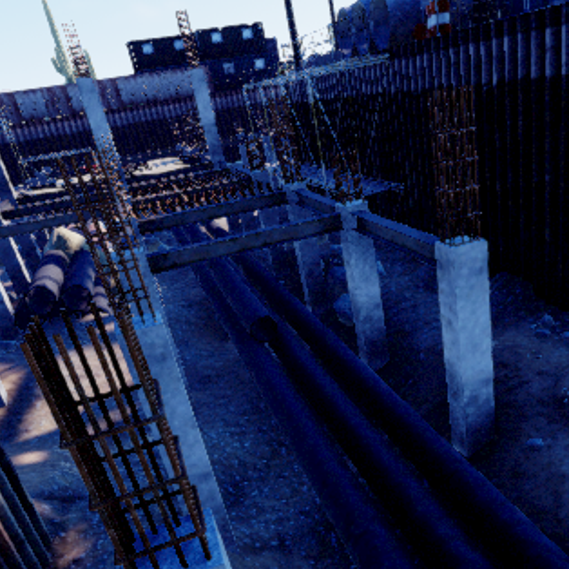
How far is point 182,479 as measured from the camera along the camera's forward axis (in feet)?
10.6

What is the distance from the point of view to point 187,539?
3.31 meters

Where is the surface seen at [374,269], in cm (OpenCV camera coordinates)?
(223, -29, 1414)

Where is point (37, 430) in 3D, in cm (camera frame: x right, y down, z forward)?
(-670, 417, 1674)

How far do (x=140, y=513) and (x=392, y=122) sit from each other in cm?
1536

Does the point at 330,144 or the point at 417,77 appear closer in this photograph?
the point at 417,77

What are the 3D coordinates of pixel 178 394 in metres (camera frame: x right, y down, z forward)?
(-1.45, 1.60, 8.36)

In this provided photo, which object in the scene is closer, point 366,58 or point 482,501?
point 482,501

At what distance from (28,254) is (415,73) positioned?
2147 centimetres

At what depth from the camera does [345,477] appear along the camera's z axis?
8447mm

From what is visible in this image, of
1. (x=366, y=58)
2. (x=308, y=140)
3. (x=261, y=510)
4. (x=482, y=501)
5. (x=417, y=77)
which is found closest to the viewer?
(x=482, y=501)

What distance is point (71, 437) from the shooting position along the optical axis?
321 centimetres

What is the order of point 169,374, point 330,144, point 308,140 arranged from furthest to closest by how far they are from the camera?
point 308,140 > point 330,144 > point 169,374

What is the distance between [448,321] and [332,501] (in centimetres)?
361

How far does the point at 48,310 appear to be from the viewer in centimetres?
2167

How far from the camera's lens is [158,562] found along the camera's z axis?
3.51 m

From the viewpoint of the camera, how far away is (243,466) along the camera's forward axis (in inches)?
504

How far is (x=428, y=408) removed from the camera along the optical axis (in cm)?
1222

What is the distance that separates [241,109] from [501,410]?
1961 inches

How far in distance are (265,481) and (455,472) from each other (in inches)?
214

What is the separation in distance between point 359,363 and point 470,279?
3.83 metres

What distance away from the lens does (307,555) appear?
377 inches

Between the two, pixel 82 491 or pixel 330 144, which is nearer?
pixel 82 491
